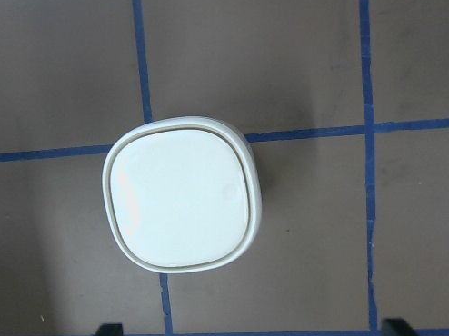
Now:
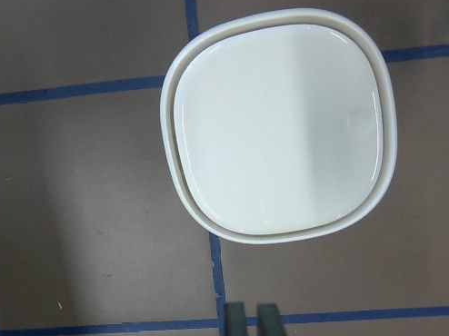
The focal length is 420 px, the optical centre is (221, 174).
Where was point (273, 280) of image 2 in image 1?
[208, 303]
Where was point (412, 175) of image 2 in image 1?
[313, 225]
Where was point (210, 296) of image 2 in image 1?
[159, 315]
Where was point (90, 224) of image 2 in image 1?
[68, 254]
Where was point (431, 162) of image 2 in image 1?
[327, 215]
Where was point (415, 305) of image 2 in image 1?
[321, 328]
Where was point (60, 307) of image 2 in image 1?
[42, 320]
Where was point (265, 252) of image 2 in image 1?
[202, 281]
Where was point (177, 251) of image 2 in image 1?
[134, 278]
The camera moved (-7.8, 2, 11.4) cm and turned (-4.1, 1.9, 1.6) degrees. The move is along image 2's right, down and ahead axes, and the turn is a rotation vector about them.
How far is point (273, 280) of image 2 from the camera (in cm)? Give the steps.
In image 1: (208, 303)
Lens distortion: small
Corrected for the turn = (208, 303) rotated by (4.1, -1.9, -1.6) degrees = (198, 271)
Disparity in x = 198 - 273 = -75 px
Pixels from centre = 198 - 221 = -23 px
Depth = (focal length * move right - pixels from centre * move ahead) / disparity = (420 * (-7.8) - (-23) * 11.4) / (-75) = (-3276 - (-262.2)) / (-75) = -3013.8 / (-75) = 40.2 cm
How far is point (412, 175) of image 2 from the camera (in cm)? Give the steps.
In image 1: (313, 225)
Lens distortion: small
Corrected for the turn = (313, 225) rotated by (4.1, -1.9, -1.6) degrees = (299, 192)
Disparity in x = 299 - 412 = -113 px
Pixels from centre = 299 - 221 = 78 px
Depth = (focal length * move right - pixels from centre * move ahead) / disparity = (420 * (-7.8) - 78 * 11.4) / (-113) = (-3276 - 889.2) / (-113) = -4165.2 / (-113) = 36.9 cm
